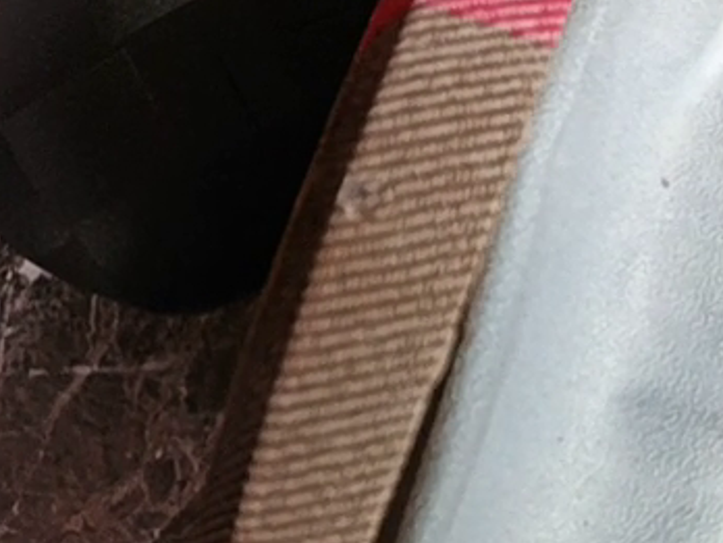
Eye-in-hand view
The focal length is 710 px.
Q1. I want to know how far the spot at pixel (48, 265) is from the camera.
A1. about 0.098 metres

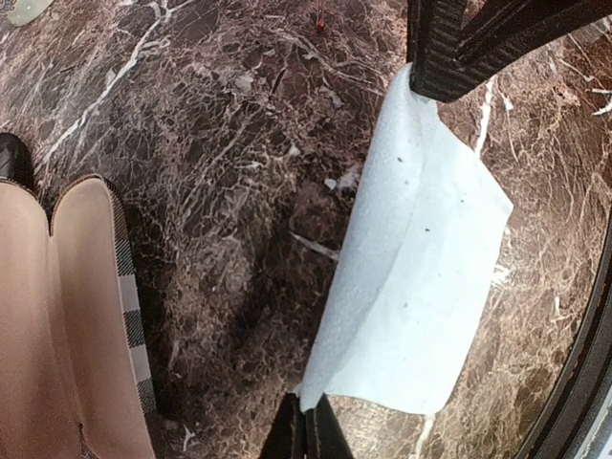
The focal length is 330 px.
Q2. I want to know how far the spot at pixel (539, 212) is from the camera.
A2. about 0.152 metres

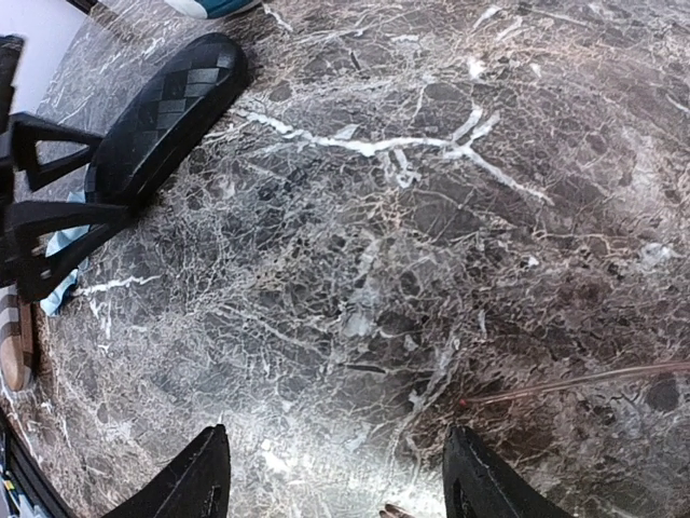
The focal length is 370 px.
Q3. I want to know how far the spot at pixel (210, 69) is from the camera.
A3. about 0.197 metres

